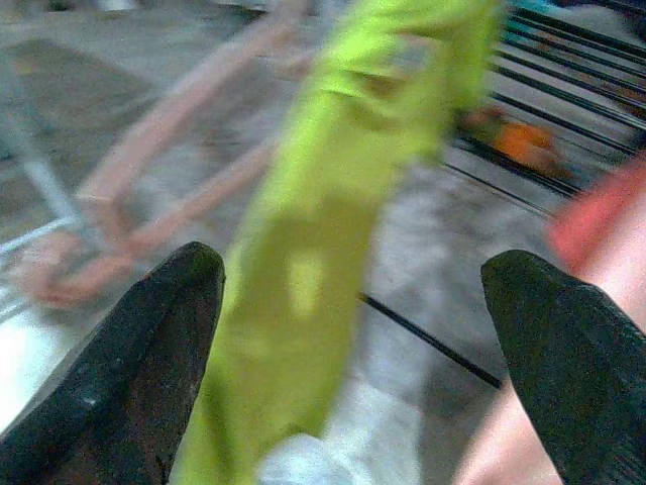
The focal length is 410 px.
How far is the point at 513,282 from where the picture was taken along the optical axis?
88 mm

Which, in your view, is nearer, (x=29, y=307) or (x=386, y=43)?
(x=386, y=43)

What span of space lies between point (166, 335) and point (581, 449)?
71 mm

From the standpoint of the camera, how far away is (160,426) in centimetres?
6.7

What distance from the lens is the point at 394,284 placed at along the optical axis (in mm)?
971

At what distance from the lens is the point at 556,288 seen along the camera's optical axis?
7.6cm

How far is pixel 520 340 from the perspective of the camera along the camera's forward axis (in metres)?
0.086

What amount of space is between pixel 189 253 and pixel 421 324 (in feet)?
2.878

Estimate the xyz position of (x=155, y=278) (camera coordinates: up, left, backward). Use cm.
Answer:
(-0.7, 3.1, -7.6)

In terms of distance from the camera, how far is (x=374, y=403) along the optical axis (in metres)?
0.797

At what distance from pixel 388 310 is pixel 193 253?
0.864 m

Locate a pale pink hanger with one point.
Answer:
(170,111)

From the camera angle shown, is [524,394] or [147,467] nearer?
[147,467]

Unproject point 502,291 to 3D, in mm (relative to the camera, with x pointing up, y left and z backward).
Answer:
(-12, -41, -94)

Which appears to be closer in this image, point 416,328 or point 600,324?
point 600,324

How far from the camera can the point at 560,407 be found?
73 millimetres

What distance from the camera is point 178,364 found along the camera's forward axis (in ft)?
0.238

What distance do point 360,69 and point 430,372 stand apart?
771 millimetres
